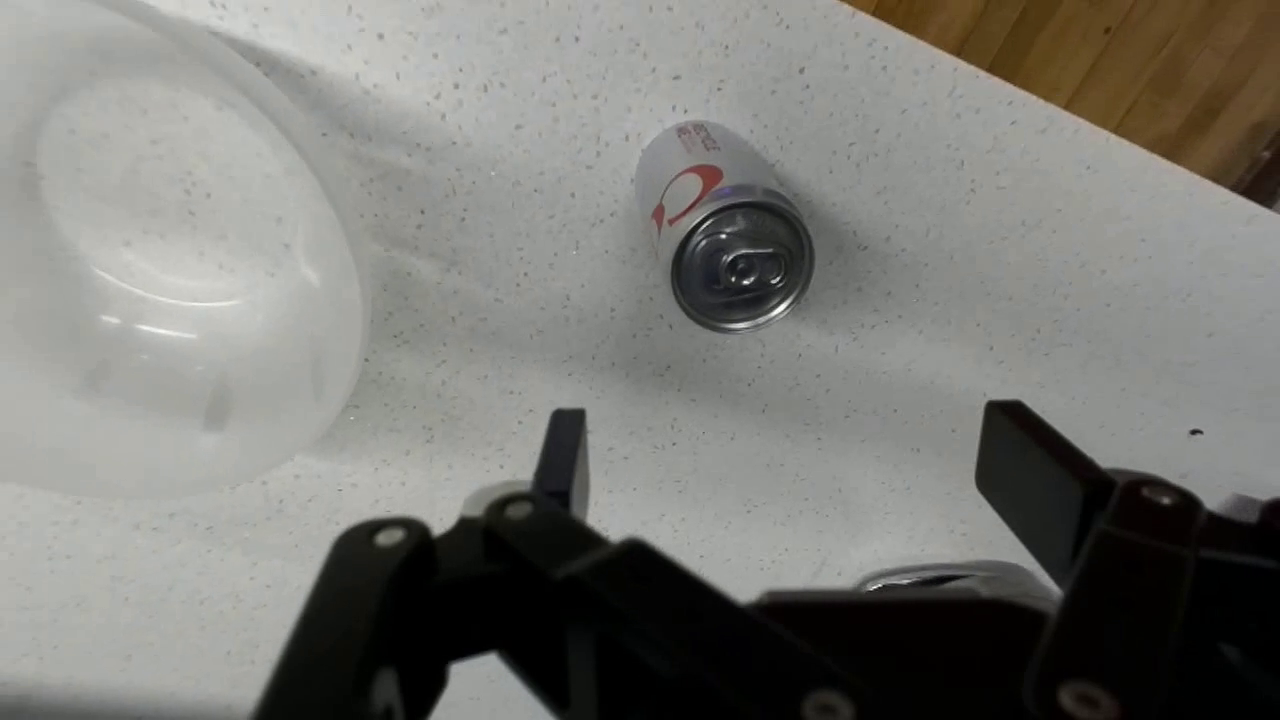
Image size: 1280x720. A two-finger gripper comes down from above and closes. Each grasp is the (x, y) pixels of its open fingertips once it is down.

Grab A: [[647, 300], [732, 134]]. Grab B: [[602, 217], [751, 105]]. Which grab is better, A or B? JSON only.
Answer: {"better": "A", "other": "slips"}

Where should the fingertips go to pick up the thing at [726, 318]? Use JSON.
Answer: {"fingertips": [[641, 284], [811, 187]]}

